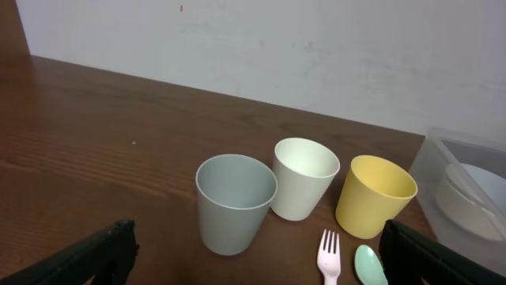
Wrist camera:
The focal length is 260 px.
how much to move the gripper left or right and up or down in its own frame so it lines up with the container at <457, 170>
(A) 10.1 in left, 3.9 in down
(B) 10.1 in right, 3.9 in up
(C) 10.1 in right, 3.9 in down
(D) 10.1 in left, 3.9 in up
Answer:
C
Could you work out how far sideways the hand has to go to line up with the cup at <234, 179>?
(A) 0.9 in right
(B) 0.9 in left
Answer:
B
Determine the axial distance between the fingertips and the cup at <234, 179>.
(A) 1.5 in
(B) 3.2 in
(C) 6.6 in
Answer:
C
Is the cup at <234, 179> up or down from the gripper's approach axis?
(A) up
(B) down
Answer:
B
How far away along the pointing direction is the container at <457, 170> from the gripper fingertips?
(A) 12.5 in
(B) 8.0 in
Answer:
B
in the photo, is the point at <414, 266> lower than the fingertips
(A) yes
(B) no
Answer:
A
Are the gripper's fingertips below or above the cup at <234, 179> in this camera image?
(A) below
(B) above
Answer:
A
